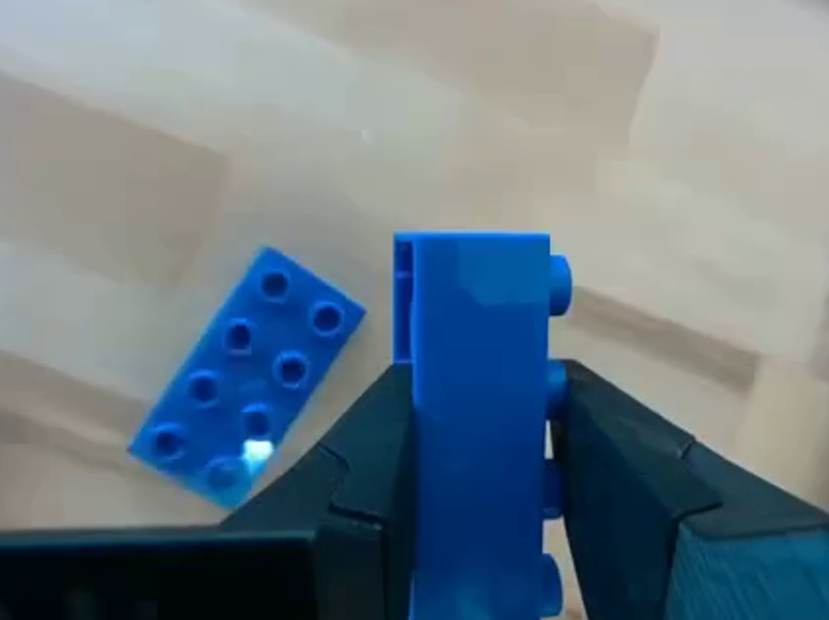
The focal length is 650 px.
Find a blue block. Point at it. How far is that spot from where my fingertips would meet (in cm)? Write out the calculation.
Where the fingertips would meet: at (499, 401), depth: about 10.9 cm
Blue block: at (246, 381), depth: about 16.8 cm
Ahead = object depth - fingertip depth = 16.8 - 10.9 = 5.9 cm
Right of the fingertips: about -6.0 cm
Down from the fingertips: about 0.5 cm
Total distance = sqrt(ahead^2 + right^2 + down^2) = sqrt(5.9^2 + (-6.0)^2 + 0.5^2) = 8.4 cm
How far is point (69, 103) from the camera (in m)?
0.182
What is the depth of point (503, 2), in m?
0.202
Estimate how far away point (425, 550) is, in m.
0.089
